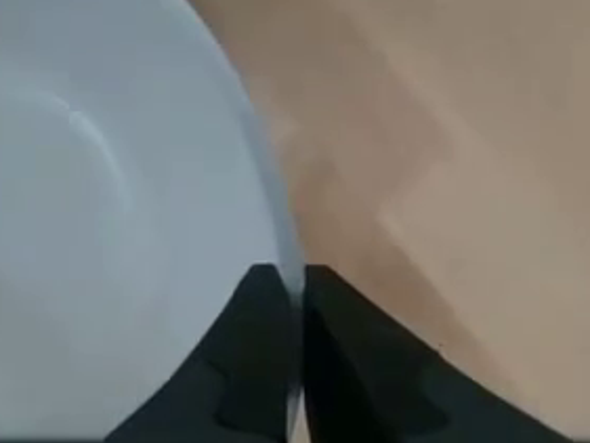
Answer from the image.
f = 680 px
Q1. Distance of the spot at pixel (x=561, y=127) from the lens? No need to be exact. Reply in plain English.
A1. The range from the camera to the spot at pixel (x=561, y=127) is 30 cm.

Q2. Distance of the spot at pixel (x=469, y=194) from the lens? No need to be exact. Reply in plain English.
A2. The range from the camera to the spot at pixel (x=469, y=194) is 30 cm.

Q3. Distance of the spot at pixel (x=11, y=271) from the lens? No need to be exact. Reply in plain English.
A3. The range from the camera to the spot at pixel (x=11, y=271) is 14 cm.

Q4. Distance of the spot at pixel (x=45, y=372) from the lens? No need to be exact. Reply in plain English.
A4. The range from the camera to the spot at pixel (x=45, y=372) is 15 cm.

Q5. Distance of the spot at pixel (x=141, y=248) from the lens? No need to be exact. Reply in plain English.
A5. The range from the camera to the spot at pixel (x=141, y=248) is 14 cm.

